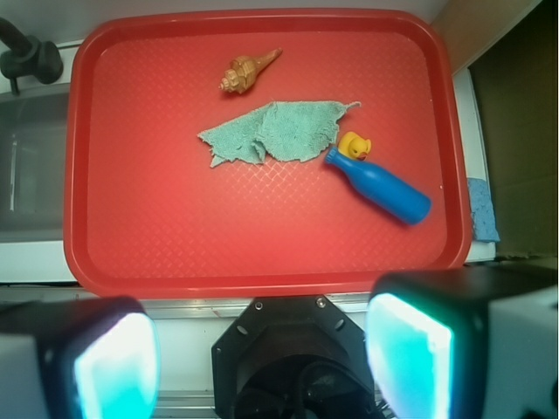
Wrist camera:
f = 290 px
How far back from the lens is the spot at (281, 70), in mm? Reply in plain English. Seen from the camera, the spot at (281, 70) lies at a depth of 316 mm.
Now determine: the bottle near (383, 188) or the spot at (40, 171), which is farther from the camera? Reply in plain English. Between the spot at (40, 171) and the bottle near (383, 188), the one that lies farther from the camera is the spot at (40, 171).
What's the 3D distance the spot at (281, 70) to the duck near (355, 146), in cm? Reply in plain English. The distance from the spot at (281, 70) to the duck near (355, 146) is 11.9 cm.
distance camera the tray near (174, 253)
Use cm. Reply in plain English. The tray near (174, 253) lies at roughly 30.0 cm from the camera.
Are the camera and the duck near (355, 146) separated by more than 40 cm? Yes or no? no
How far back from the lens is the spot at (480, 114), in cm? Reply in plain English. From where the picture was taken, the spot at (480, 114) is about 30.8 cm away.
